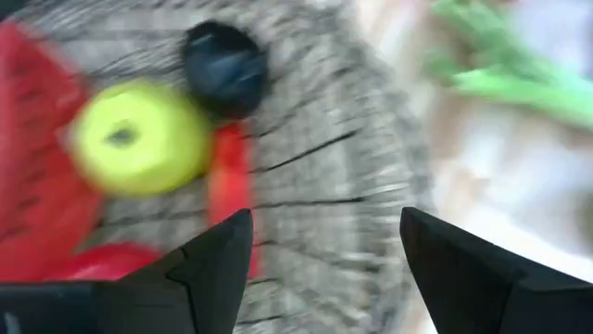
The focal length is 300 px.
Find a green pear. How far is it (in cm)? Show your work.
Position in the image: (141, 131)
Opposite edges: (141, 80), (141, 194)
Size in the image = 194 - 80 = 114 px
Physical size ≈ 6.7 cm
Depth = focal length · physical size / size in the image = 300 · 6.7 / 114 = 17.6 cm
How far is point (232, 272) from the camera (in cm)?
8.3
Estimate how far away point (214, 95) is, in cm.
17.9
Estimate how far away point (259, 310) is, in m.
0.228
